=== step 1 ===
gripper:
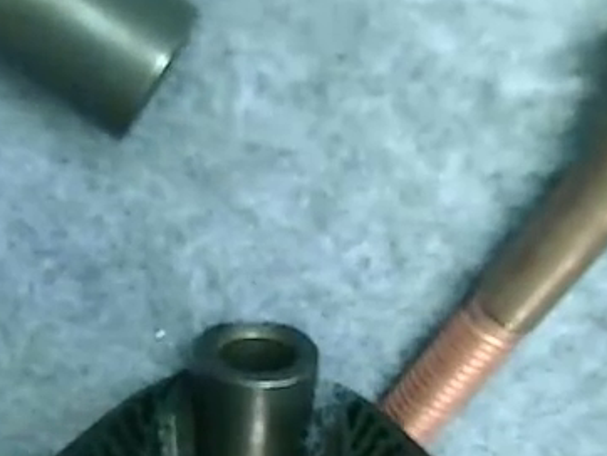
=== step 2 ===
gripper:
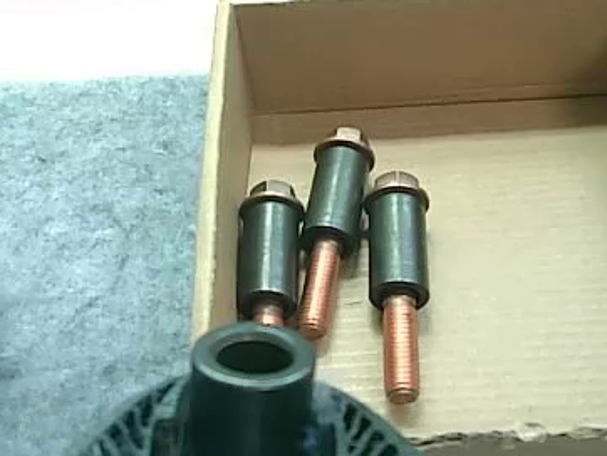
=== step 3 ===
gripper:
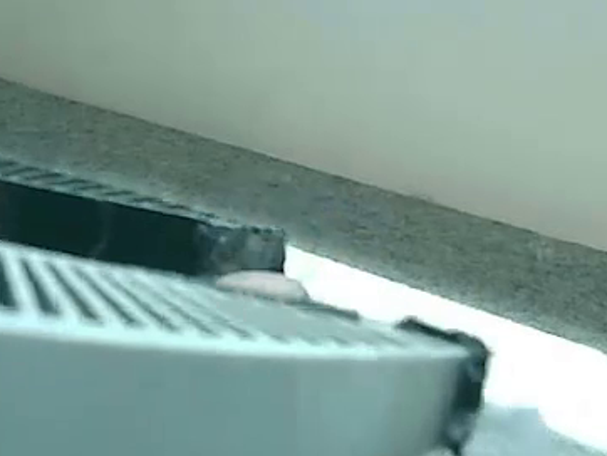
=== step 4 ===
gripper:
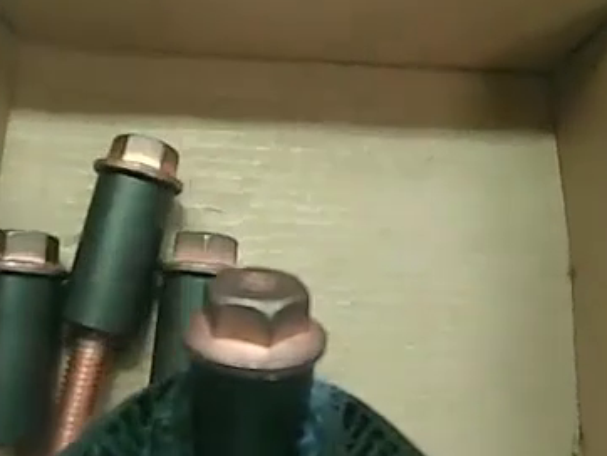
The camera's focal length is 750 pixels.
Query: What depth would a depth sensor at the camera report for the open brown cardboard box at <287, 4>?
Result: 167 millimetres
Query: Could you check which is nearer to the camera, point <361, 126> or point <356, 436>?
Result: Point <356, 436>
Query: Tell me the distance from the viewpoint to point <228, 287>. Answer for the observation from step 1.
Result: 98 millimetres
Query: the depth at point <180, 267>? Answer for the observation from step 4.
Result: 162 millimetres
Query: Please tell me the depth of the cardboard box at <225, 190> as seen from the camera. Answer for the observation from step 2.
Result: 215 millimetres
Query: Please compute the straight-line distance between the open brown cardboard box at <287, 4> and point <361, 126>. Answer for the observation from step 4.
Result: 40 millimetres
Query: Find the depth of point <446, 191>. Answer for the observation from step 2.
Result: 263 millimetres
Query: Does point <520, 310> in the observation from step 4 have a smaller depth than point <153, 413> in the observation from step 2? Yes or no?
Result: No
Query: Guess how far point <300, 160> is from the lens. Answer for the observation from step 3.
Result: 560 millimetres
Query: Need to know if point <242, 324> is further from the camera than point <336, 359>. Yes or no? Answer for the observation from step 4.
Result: No
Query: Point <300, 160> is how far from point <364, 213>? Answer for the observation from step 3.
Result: 88 millimetres
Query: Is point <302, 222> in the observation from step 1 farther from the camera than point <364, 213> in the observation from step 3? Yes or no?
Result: No
